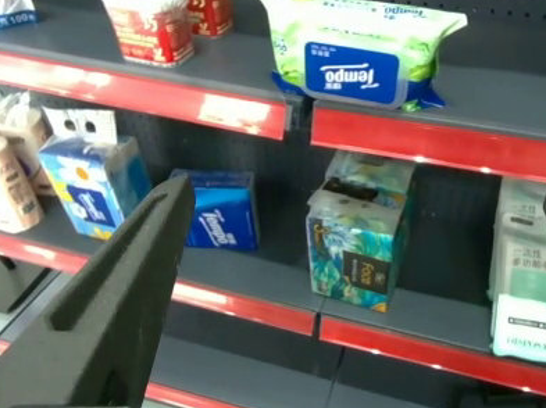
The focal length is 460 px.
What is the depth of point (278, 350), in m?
1.094
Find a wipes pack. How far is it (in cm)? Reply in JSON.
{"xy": [356, 46], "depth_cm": 43.7}
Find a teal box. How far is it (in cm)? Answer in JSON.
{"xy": [96, 172], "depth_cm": 75.6}
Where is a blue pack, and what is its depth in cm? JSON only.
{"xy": [225, 219], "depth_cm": 81.1}
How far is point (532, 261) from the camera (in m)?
0.725
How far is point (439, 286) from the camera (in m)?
0.802
